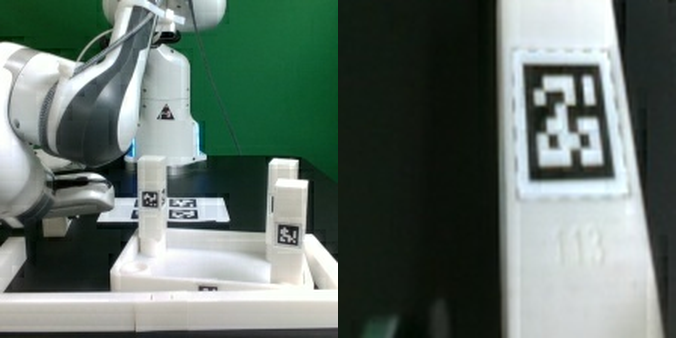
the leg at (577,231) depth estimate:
8.6 centimetres
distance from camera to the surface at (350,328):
11.1 centimetres
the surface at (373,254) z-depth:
11.7 centimetres
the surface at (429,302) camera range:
11.3 centimetres
